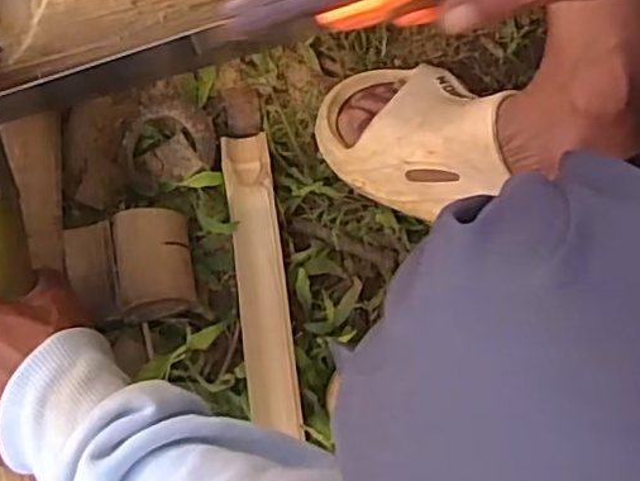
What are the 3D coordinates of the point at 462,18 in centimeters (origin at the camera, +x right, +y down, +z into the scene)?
(6.0, -9.5, 31.1)

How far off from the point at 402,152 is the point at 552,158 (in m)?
0.10

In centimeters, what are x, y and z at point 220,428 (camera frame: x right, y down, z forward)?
(-4.7, 8.5, 35.0)

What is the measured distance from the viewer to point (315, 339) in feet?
1.84

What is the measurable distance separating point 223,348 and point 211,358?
0.01 metres

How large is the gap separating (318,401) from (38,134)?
27.7 cm

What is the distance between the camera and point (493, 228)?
0.19m

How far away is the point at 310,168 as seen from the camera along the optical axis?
0.58 metres

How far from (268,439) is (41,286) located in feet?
0.55

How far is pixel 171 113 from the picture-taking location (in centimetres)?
55.7

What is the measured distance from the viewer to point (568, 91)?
0.47 meters

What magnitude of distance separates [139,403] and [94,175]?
0.898 ft

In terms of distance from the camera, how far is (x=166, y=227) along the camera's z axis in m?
0.54

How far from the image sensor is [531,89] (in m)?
0.50

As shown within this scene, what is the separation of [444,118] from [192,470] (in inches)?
12.09

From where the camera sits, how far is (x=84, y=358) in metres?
0.38

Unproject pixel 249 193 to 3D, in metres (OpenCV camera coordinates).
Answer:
(-0.053, -0.036, 0.552)

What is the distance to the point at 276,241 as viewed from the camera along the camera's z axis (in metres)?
0.56
